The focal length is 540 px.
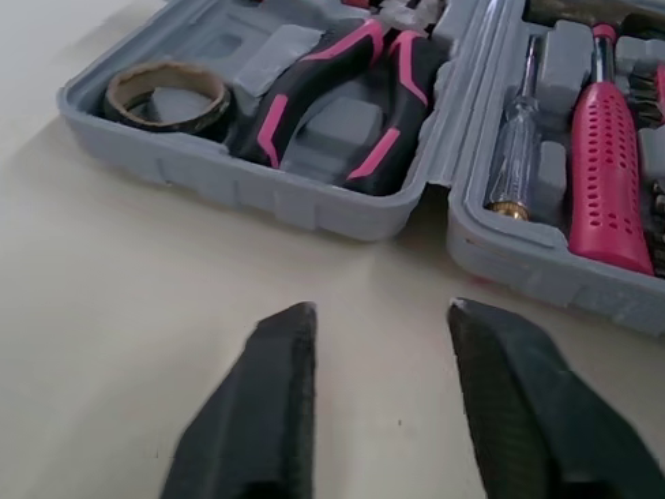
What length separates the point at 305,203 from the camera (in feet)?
0.497

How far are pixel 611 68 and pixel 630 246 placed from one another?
0.110m

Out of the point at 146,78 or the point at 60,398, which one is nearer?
the point at 60,398

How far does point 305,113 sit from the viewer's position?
18.9 cm

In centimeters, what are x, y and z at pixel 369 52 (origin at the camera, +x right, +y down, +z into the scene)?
(1.5, -7.7, 21.0)

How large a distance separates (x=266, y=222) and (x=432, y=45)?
4.28 inches

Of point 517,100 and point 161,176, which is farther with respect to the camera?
point 517,100

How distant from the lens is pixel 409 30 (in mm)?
223

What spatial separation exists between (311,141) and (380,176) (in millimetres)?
38

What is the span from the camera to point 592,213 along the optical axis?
6.21 inches

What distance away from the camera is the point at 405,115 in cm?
17.9

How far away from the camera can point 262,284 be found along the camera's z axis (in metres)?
0.146

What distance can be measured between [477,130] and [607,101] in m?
0.062

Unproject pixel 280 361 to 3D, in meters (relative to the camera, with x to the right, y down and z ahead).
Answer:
(-0.007, 0.016, 0.073)

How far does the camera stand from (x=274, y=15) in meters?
0.240

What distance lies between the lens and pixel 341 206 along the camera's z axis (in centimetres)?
14.8

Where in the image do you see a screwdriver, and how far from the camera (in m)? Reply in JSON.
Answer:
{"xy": [517, 152], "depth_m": 0.177}
